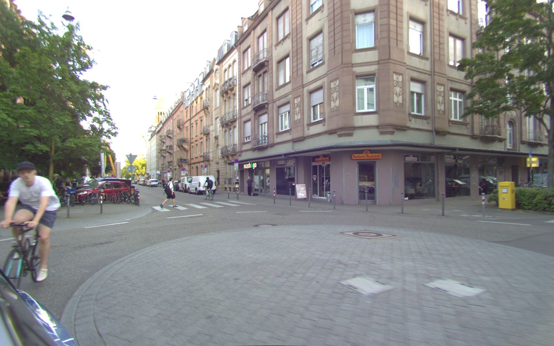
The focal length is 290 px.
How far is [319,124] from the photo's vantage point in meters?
18.4

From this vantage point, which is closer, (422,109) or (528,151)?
(422,109)

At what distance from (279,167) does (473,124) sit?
13723mm

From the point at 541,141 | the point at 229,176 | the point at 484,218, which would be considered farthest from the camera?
the point at 229,176

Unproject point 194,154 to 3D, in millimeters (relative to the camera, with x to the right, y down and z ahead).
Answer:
(-12608, -2709, 46724)

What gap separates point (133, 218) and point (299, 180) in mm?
10982

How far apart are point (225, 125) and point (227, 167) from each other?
4.81 meters

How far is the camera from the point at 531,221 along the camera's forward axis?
33.7ft

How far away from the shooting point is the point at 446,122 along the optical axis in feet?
58.8

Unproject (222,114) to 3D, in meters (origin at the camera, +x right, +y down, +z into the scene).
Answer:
(-6.12, -6.79, 34.79)

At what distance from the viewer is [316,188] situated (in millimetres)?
20008

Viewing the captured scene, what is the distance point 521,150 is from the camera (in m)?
22.9

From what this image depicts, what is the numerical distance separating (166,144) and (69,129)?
193 ft

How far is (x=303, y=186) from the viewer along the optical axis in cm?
1890

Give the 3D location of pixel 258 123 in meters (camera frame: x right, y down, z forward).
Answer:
(-1.27, -4.27, 26.30)

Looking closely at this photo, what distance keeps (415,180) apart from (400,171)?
895 cm

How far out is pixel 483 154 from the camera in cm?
1962

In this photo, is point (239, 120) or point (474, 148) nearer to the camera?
point (474, 148)

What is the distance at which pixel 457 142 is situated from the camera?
60.9 ft

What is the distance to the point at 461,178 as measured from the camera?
64.4 ft

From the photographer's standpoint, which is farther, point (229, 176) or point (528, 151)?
point (229, 176)

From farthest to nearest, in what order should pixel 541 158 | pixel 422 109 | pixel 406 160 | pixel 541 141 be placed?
pixel 541 141
pixel 541 158
pixel 422 109
pixel 406 160

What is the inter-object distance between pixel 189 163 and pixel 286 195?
3171 centimetres
